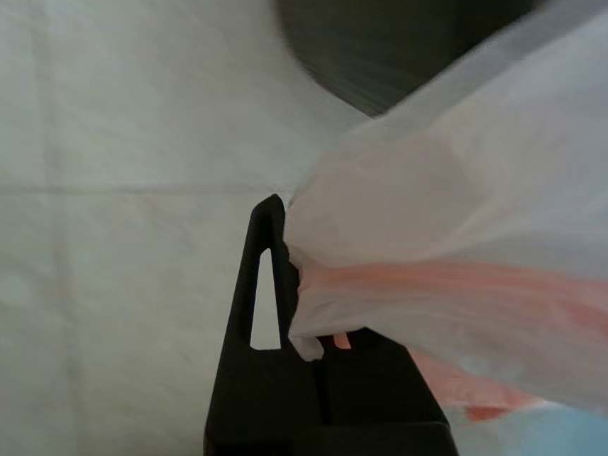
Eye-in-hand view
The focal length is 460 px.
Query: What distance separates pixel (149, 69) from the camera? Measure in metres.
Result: 0.313
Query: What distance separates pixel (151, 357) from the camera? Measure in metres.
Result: 0.420
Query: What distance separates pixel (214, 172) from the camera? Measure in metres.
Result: 0.364
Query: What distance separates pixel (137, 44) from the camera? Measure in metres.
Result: 0.303
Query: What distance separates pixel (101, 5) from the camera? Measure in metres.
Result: 0.285
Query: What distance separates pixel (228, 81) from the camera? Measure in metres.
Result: 0.337
